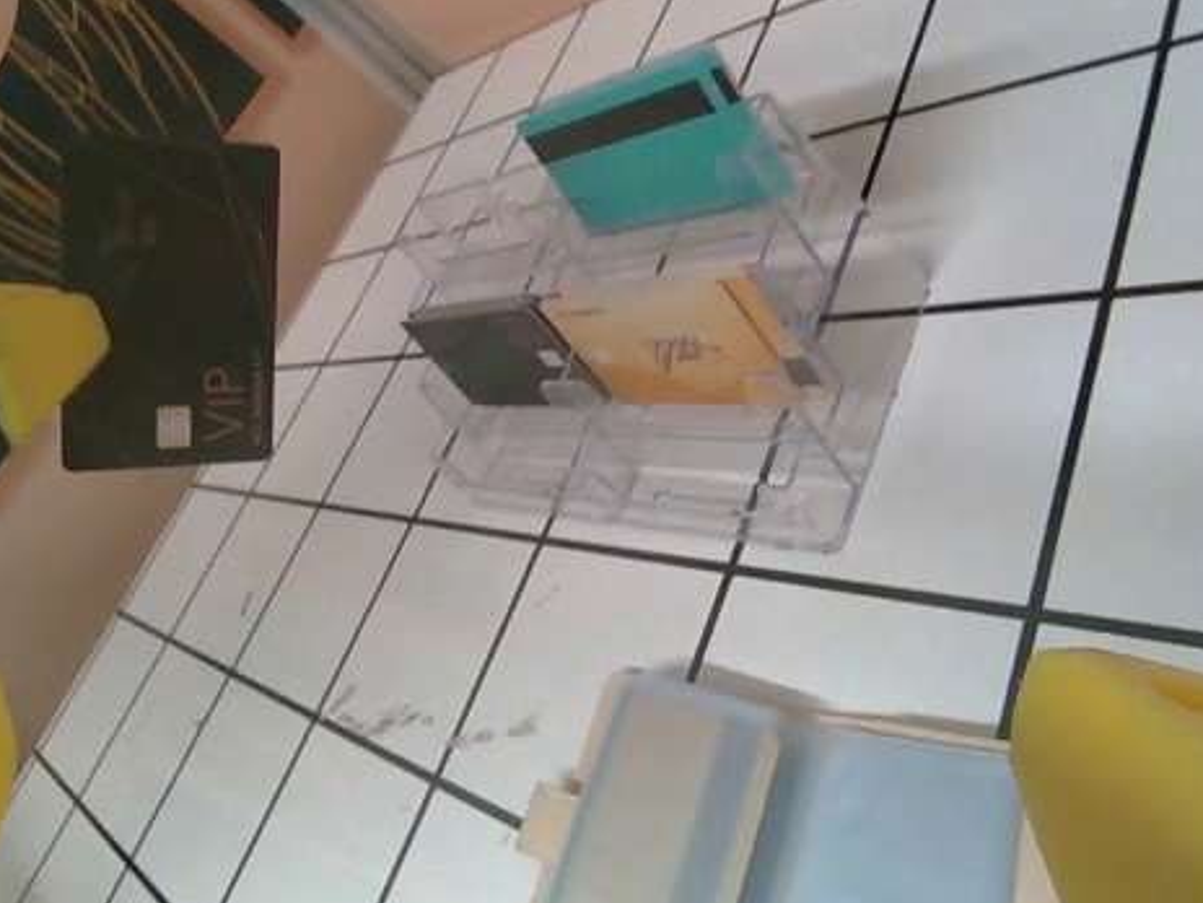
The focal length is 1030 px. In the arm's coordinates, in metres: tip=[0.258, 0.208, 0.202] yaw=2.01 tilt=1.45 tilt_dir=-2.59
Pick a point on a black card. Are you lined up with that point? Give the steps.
Black card: at (167, 224)
Going straight down, the gripper lands: below the image
Error right in the image ≈ -0.090 m
Error up in the image ≈ 0.168 m
Image right, in the arm's axes = (cos(yaw), sin(yaw)) = (cos(2.01), sin(2.01)) = (-0.425, 0.905)
Image up, in the arm's axes = (-sin(yaw), cos(yaw)) = (-0.905, -0.425)
Move = error right × image right + error up × image up = -0.090 × (-0.425, 0.905) + 0.168 × (-0.905, -0.425) = (-0.114, -0.153) m
Target = tip + move = (0.258, 0.208) + (-0.114, -0.153) = (0.144, 0.055) m
Length of the move = √((-0.114)² + (-0.153)²) = 0.191 m
Lined up (within 0.02 m)? 0.191 ≥ 0.02, so no
